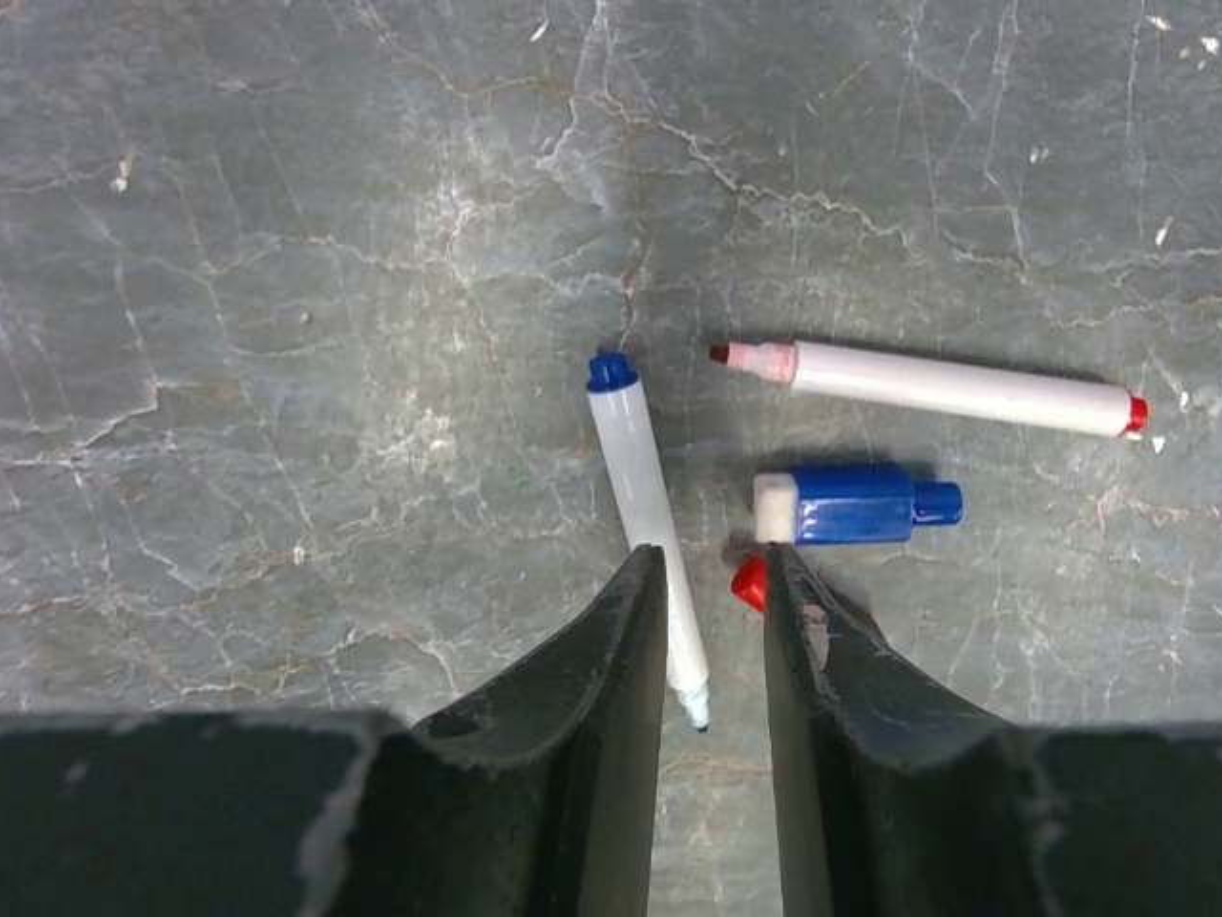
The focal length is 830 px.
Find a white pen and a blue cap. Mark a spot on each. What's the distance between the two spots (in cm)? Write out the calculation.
White pen: pixel (1007, 396), depth ≈ 15.6 cm
Blue cap: pixel (613, 373), depth ≈ 14.7 cm
Gap across the image ≈ 7.3 cm
Depth gap = 15.6 - 14.7 = 0.9 cm
Total distance = sqrt(gap across the image^2 + depth gap^2) = sqrt(7.3^2 + 0.9^2) = 7.4 cm
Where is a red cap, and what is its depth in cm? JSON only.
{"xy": [743, 587], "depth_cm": 16.3}
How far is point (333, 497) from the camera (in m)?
0.16
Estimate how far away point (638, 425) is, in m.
0.15
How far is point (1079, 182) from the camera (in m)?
0.15
